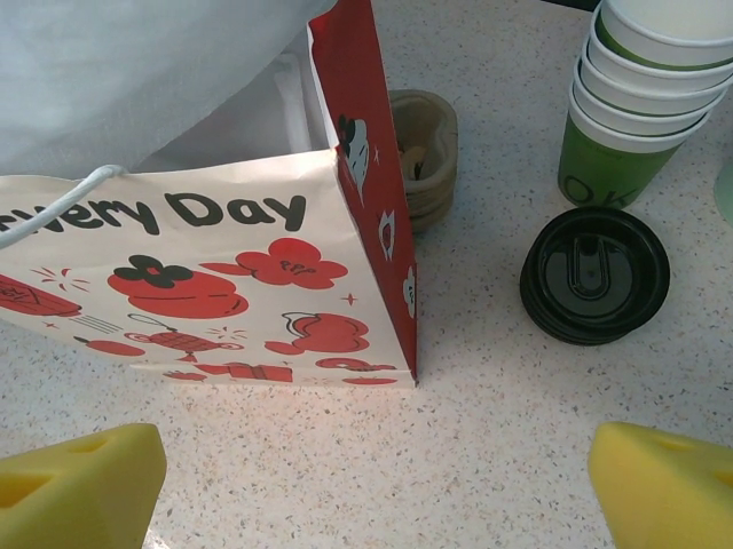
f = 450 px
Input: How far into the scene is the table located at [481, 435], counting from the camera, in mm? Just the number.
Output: 320
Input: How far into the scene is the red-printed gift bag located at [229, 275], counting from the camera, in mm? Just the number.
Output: 174
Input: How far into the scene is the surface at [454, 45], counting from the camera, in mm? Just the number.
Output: 506
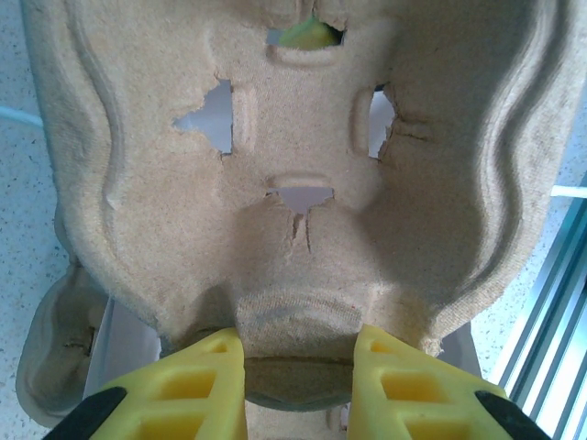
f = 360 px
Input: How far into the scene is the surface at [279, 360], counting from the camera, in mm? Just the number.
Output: 85
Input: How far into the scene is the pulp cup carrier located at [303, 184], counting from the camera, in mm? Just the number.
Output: 112
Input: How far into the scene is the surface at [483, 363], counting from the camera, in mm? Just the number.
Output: 373
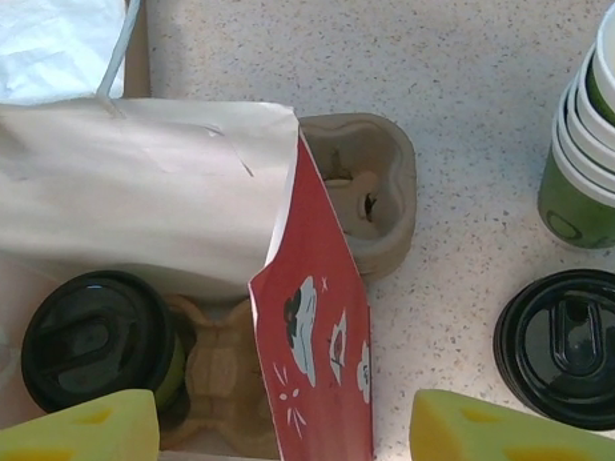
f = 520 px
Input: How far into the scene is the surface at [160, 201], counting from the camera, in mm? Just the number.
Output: 228
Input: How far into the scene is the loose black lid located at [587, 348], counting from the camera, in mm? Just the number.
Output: 321
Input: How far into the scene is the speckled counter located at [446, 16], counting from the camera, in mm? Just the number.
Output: 482
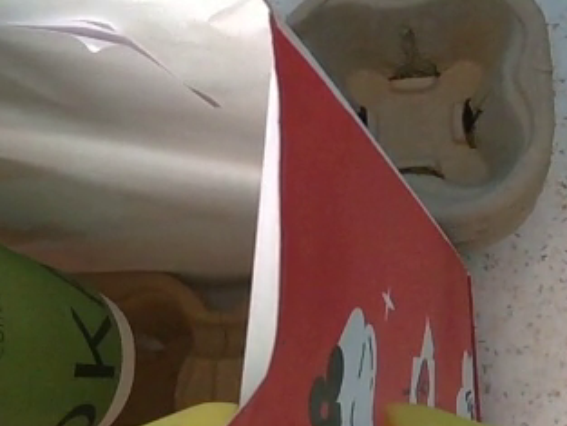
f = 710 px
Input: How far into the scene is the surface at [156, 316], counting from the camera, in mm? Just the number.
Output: 322
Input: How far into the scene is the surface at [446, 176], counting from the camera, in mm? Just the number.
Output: 288
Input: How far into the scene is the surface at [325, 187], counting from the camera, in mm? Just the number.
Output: 102
